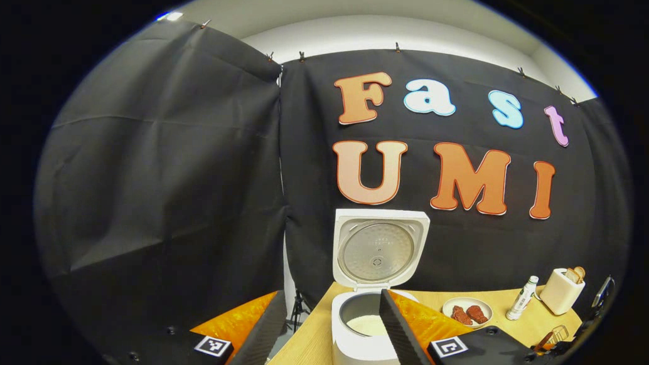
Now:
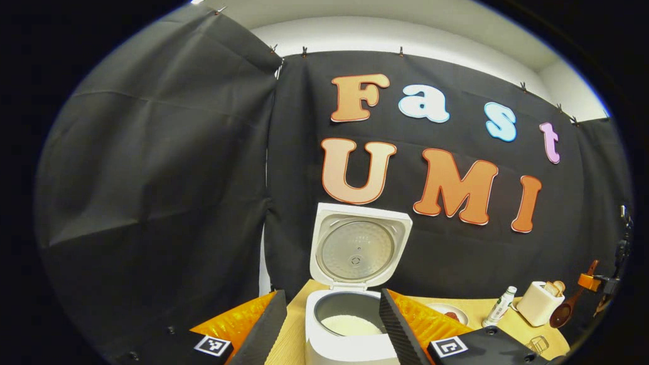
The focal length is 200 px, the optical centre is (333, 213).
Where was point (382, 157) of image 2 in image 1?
[394, 156]
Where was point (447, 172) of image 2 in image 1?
[460, 164]
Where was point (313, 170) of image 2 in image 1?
[328, 175]
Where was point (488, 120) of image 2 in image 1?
[494, 108]
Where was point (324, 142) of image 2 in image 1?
[335, 146]
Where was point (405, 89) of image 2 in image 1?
[408, 85]
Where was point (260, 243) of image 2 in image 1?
[283, 250]
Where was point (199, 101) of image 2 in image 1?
[205, 118]
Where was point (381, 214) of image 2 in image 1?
[398, 214]
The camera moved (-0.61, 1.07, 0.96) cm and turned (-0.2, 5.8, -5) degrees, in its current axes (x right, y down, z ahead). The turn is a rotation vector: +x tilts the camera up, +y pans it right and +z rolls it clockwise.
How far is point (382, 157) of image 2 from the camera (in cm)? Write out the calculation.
In image 1: (394, 156)
Lens distortion: too large to triangulate
Depth ~ 78.2 cm
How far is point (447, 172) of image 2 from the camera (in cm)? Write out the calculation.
In image 1: (460, 164)
Lens distortion: too large to triangulate
Depth ~ 70.3 cm
